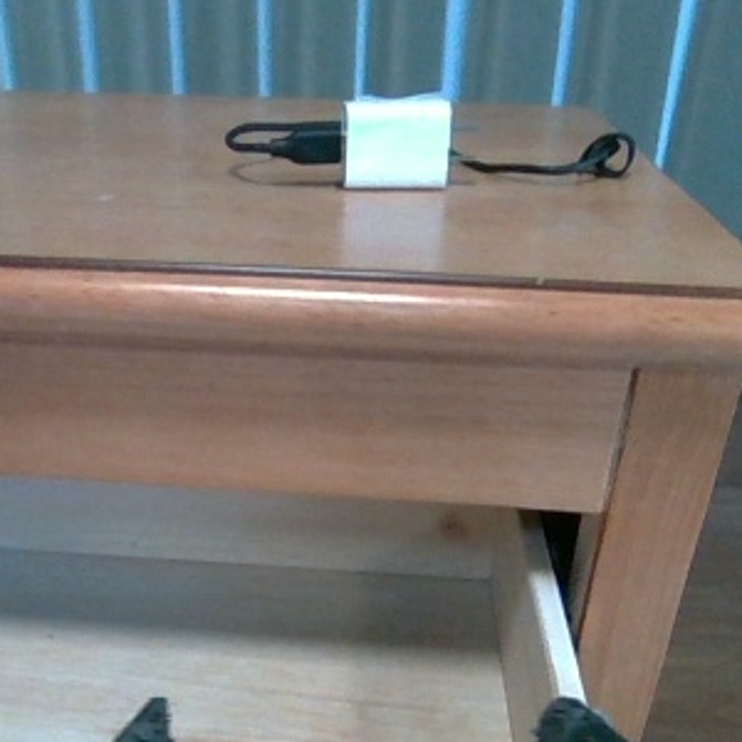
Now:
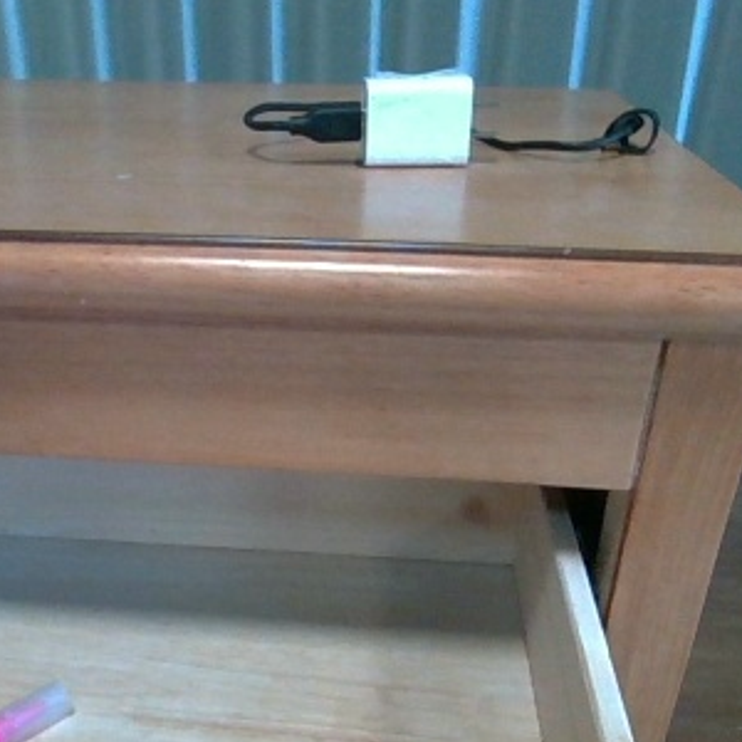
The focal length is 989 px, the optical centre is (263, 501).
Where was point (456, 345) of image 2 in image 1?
[431, 372]
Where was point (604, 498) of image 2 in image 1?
[577, 519]
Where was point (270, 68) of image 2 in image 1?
[257, 74]
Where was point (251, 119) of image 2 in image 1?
[232, 140]
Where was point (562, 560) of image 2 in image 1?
[535, 579]
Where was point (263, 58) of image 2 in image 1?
[249, 64]
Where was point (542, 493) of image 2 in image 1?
[518, 513]
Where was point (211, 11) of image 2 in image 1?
[197, 15]
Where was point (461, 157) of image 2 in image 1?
[439, 180]
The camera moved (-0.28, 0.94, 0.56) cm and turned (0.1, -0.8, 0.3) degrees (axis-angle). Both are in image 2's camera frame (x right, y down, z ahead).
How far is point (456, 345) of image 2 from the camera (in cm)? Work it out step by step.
Same point in image 1: (431, 372)
Lens distortion: small
Corrected for the turn = (431, 372) rotated by (-0.1, 0.8, -0.3) degrees = (445, 373)
Shift in y = 373 - 345 = 28 px
Pixels from centre = 373 - 501 = -128 px
Depth = (focal length · move down - pixels from centre · move ahead) / shift = (989 · 0.94 - (-128) · 0.56) / 28 = (929.66 - (-71.68)) / 28 = 1001.34 / 28 = 35.8 cm
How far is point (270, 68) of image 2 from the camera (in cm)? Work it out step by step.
Same point in image 1: (257, 74)
Lens distortion: small
Corrected for the turn = (257, 74) rotated by (-0.1, 0.8, -0.3) degrees = (269, 76)
Shift in y = 76 - 68 = 8 px, too small to triangulate
Depth ≈ 157.7 cm
